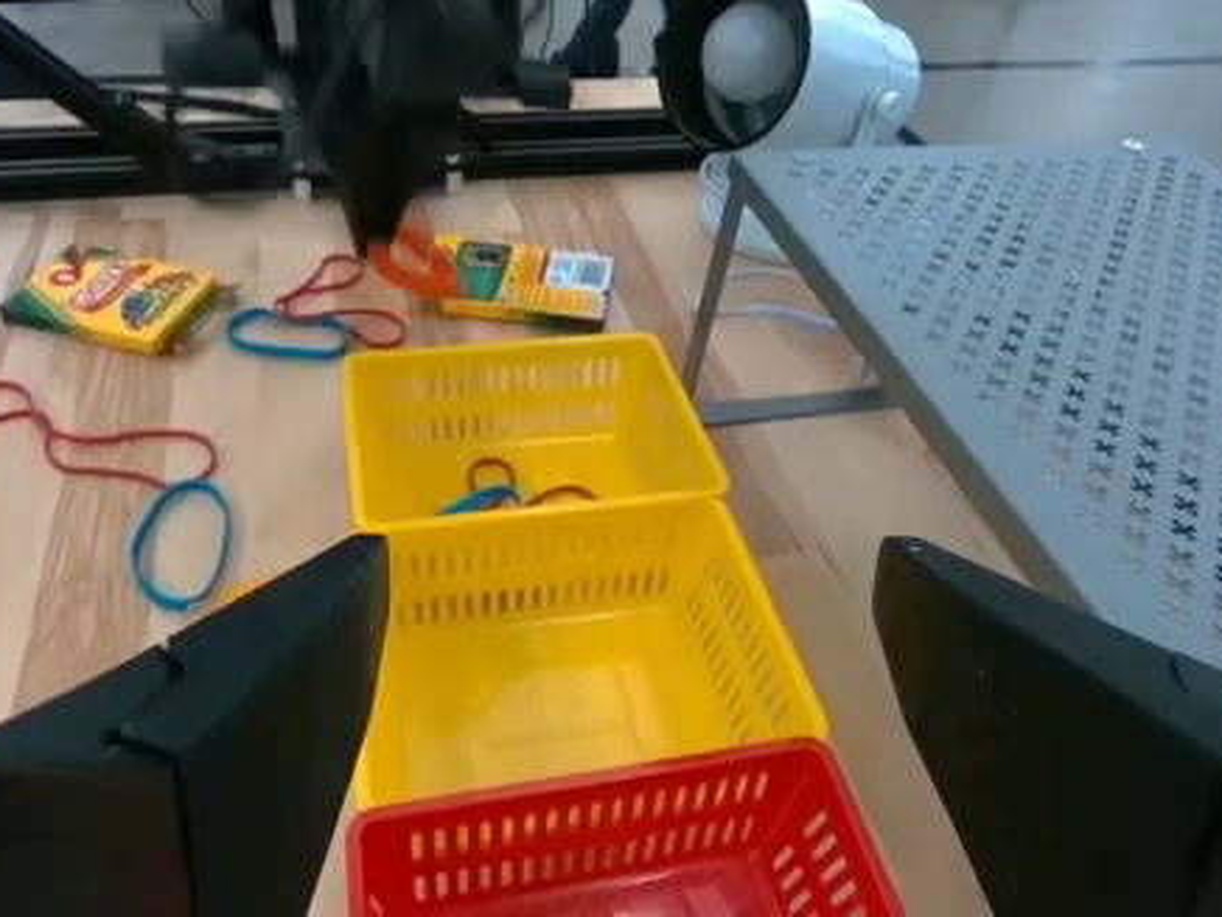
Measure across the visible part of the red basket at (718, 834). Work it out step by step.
Physical size ≈ 15.1 cm
Opposite edges: (354, 828), (864, 828)
Size in the image = 864 - 354 = 510 px
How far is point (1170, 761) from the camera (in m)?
0.062
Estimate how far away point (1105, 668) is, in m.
0.071
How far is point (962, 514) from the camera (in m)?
0.458
